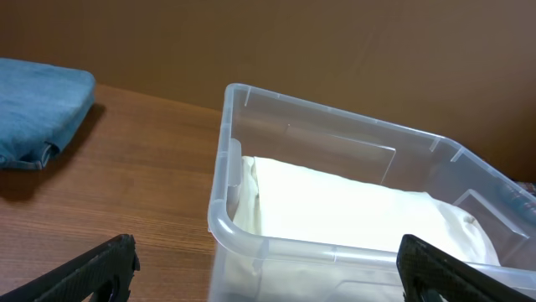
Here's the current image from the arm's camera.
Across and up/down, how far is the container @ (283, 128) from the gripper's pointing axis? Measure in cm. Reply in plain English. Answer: Shift 2.0 centimeters right and 7.5 centimeters down.
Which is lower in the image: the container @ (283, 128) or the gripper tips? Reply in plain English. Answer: The gripper tips are lower in the image.
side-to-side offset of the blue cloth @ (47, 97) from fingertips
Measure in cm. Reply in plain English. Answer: About 30.6 centimeters left.
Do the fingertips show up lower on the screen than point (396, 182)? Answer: Yes.
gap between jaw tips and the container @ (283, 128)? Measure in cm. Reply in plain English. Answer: 31.6 centimeters in a straight line.
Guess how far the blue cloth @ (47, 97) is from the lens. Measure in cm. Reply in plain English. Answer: That's 37.0 centimeters.
